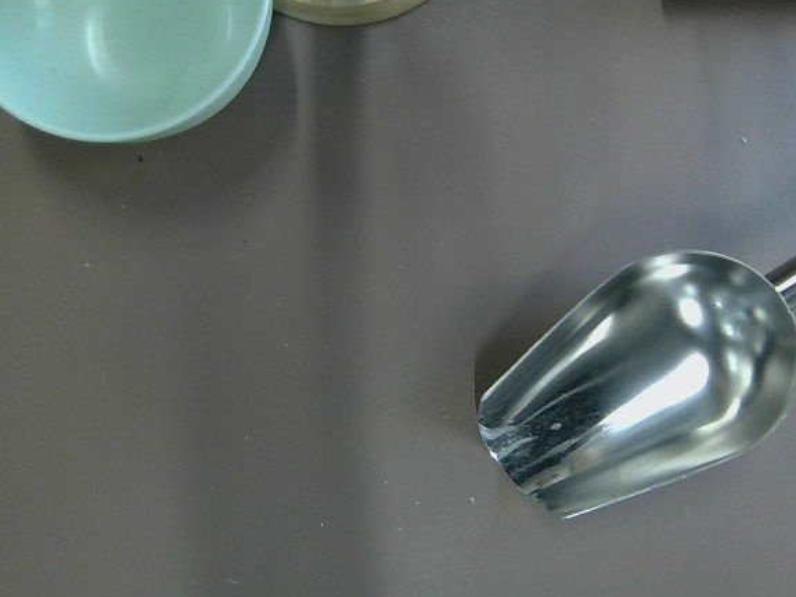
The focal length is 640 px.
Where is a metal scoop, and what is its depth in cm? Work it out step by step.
Position in the image: (672, 369)
Opposite edges: (658, 256), (737, 454)
Apparent span = sqrt((737 - 658)^2 + (454 - 256)^2) = 213 px
True span: about 9.6 cm
Depth = focal length * true span / apparent span = 640 * 9.6 / 213 = 28.8 cm
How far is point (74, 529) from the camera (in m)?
0.312
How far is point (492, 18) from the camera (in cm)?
32.0
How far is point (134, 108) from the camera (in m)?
0.299
